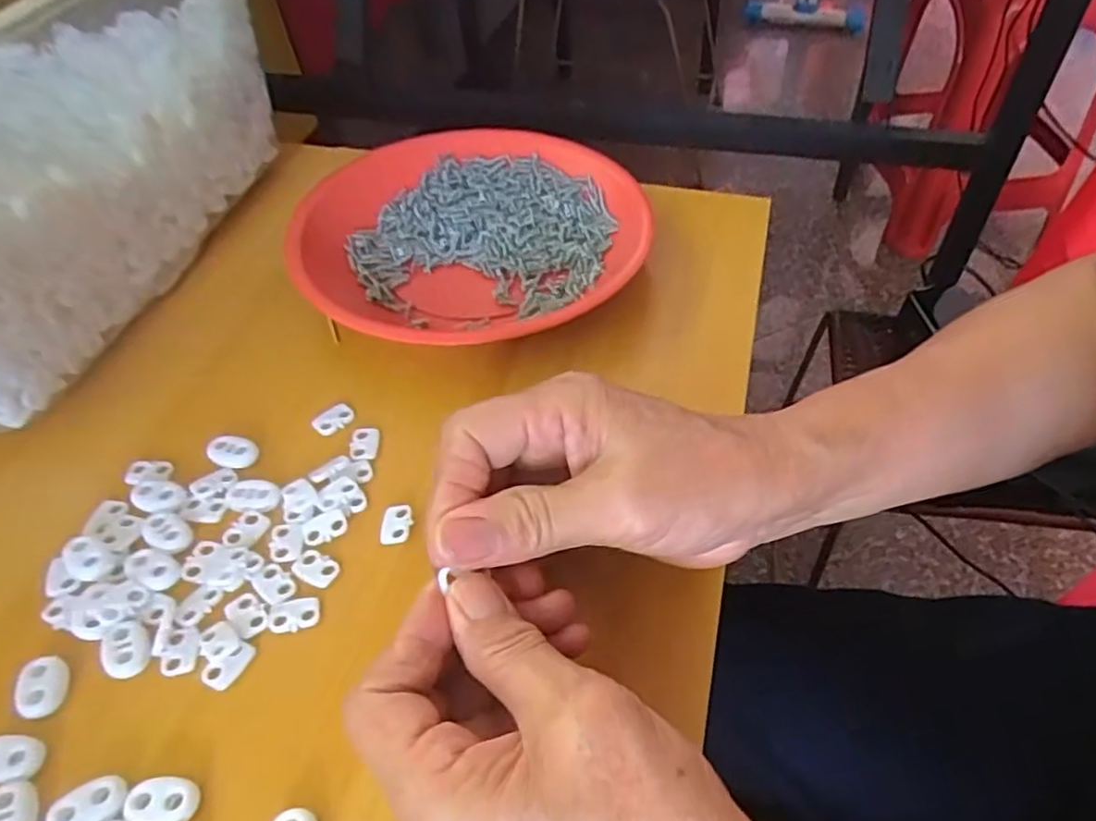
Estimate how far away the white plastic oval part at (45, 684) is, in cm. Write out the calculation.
Edges: (41, 656), (41, 719)
Real span ≈ 2.2 cm
Apparent span = 719 − 656 = 63 px
Focal length ≈ 700 px
Depth = focal length × real span / apparent span = 700 × 2.2 / 63 = 24.4 cm
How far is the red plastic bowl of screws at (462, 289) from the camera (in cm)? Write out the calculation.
Edges: (283, 252), (652, 221)
Real span ≈ 21.0 cm
Apparent span = √((652 − 283)² + (252 − 221)²) = 370 px
Depth = focal length × real span / apparent span = 700 × 21.0 / 370 = 39.7 cm
